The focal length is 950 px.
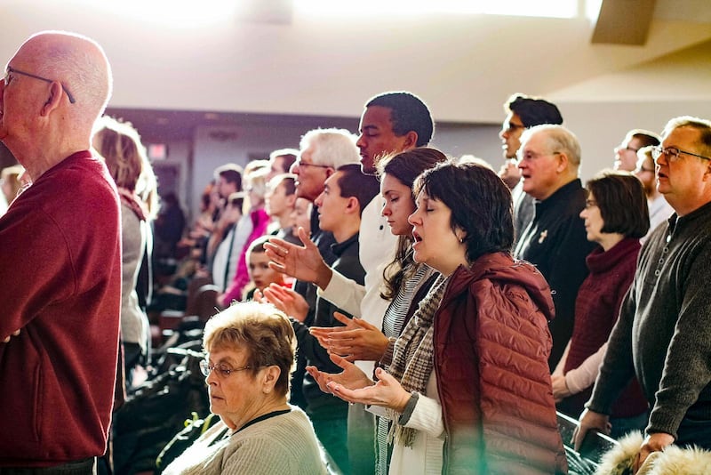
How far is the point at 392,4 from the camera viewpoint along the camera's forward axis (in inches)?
370

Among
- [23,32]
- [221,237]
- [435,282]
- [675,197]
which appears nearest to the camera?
[435,282]

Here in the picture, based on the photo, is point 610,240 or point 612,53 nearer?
point 610,240

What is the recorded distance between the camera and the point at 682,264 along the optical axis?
2654 mm

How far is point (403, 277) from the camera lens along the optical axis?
2555mm

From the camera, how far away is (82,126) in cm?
203

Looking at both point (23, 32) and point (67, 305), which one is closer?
point (67, 305)

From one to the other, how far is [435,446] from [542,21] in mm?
7860

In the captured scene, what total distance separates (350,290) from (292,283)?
39.4 inches

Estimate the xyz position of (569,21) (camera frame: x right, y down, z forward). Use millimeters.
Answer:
(2097, -2114, 9320)

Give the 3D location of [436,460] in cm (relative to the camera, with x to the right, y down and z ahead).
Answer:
(18, 49, 210)

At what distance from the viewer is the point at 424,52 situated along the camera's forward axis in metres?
9.46

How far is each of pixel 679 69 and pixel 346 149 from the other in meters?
6.20

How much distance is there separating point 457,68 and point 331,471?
7.56m

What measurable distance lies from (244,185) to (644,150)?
3534mm

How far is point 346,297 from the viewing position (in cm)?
296

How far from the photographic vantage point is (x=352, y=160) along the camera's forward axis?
3.69m

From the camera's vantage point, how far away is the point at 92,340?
1961mm

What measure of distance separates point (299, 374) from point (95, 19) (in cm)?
643

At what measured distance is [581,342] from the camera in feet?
11.8

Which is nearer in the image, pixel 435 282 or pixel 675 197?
pixel 435 282

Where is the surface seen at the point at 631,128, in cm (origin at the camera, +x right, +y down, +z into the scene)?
(267, -105, 918)

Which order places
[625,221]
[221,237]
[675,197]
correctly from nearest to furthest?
1. [675,197]
2. [625,221]
3. [221,237]
